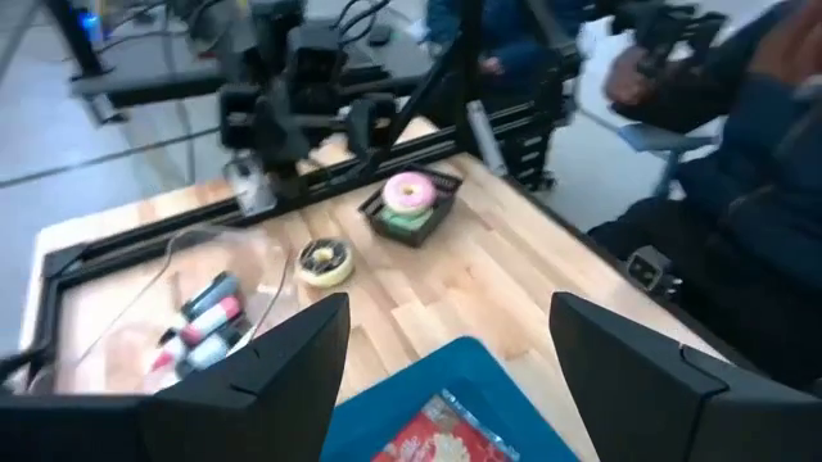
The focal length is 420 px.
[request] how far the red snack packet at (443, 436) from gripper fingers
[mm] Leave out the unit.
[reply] 370
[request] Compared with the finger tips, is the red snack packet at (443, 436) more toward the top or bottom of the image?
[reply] bottom
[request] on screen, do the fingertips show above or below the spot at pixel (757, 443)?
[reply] above
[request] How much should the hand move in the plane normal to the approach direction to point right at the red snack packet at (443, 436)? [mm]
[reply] right 19, down 286
